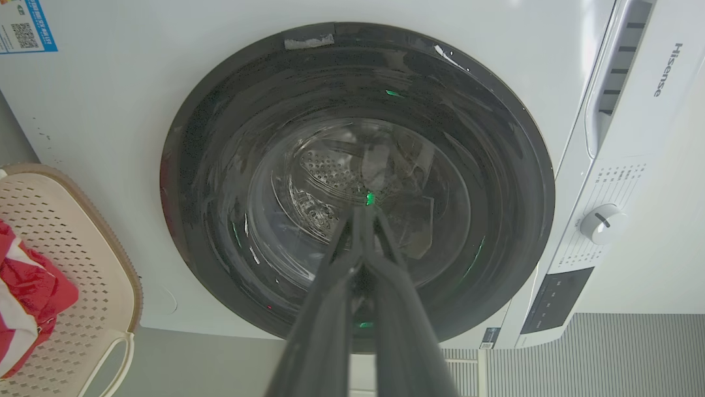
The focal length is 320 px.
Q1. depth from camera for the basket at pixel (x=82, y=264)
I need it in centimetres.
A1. 47.6 cm.

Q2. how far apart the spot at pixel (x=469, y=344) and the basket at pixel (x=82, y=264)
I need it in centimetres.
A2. 65.1 cm.

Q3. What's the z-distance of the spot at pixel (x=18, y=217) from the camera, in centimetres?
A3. 42.2 cm.

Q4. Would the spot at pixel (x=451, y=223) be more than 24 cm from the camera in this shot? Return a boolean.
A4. True

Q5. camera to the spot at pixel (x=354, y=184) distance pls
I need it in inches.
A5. 18.6 in.

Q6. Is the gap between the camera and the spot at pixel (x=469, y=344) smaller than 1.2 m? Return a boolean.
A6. True

